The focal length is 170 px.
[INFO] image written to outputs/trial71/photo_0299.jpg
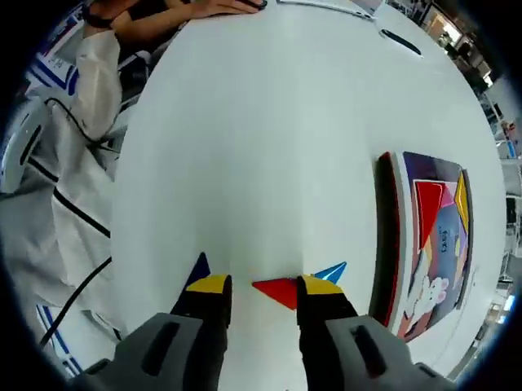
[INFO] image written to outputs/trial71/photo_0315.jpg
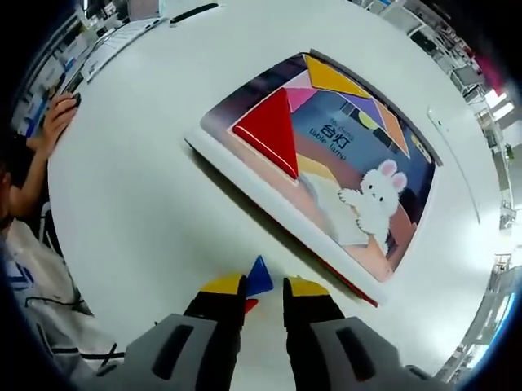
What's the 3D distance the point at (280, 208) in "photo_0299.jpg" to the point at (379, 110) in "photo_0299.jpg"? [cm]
15.3 centimeters
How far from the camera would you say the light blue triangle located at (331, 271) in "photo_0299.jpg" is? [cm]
12.1 centimeters
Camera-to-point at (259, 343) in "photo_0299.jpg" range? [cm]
11.3 centimeters
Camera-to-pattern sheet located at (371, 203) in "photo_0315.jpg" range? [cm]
10.9 centimeters
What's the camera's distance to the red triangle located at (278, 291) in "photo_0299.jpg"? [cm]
12.0 centimeters
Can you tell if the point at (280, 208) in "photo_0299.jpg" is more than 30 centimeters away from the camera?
Nope
